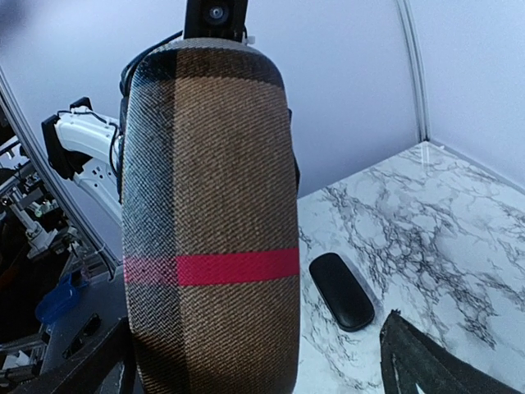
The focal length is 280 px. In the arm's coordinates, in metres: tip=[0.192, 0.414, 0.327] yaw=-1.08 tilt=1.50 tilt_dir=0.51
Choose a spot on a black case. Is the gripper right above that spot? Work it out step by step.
Black case: pixel (342, 291)
Where the gripper would land: (259, 338)
Error right in the image ~ 0.049 m
Error up in the image ~ 0.224 m
Image right, in the arm's axes = (cos(yaw), sin(yaw)) = (cos(-1.08), sin(-1.08)) = (0.471, -0.882)
Image up, in the arm's axes = (-sin(yaw), cos(yaw)) = (0.882, 0.471)
Move = error right * image right + error up * image up = 0.049 * (0.471, -0.882) + 0.224 * (0.882, 0.471) = (0.221, 0.062) m
Target = tip + move = (0.192, 0.414) + (0.221, 0.062) = (0.413, 0.476) m
Distance to move = sqrt(0.221**2 + 0.062**2) = 0.230 m
Lined up (within 0.02 m)? 0.230 >= 0.02, so no
